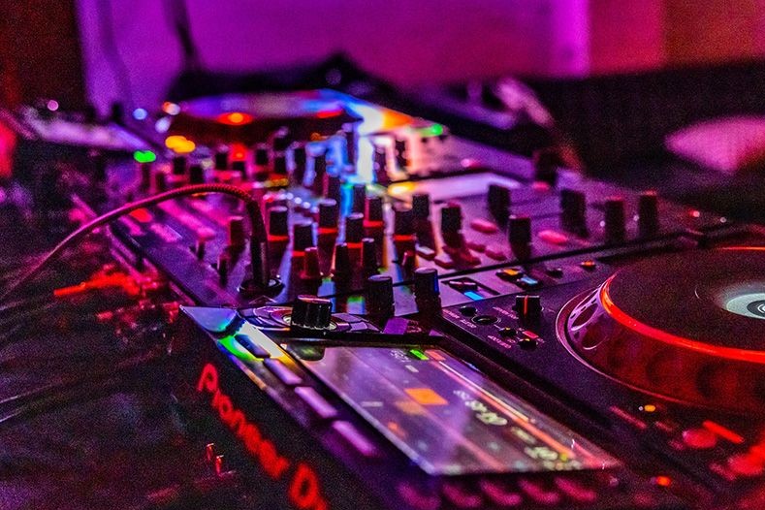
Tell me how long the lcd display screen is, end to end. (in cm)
14.7
